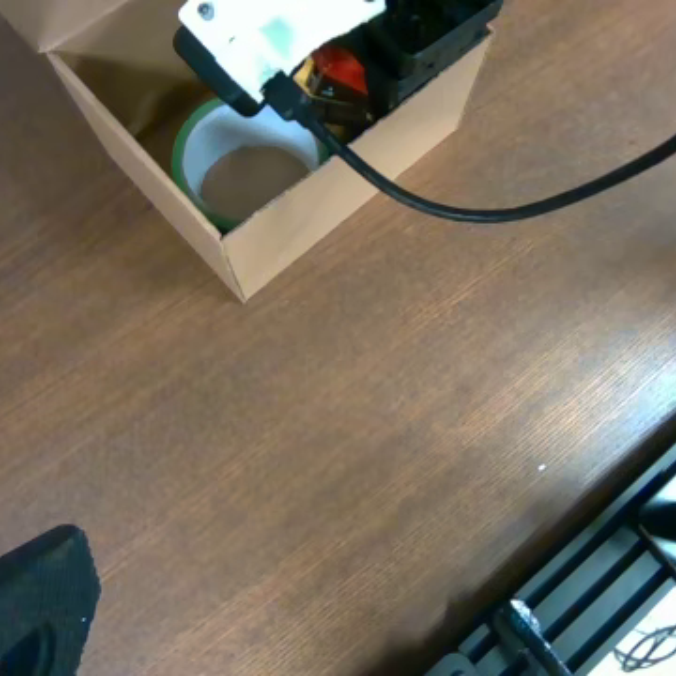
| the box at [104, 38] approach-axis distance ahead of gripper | 291 millimeters |
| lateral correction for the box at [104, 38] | left |
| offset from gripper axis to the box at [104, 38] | left by 158 millimeters, up by 74 millimeters |
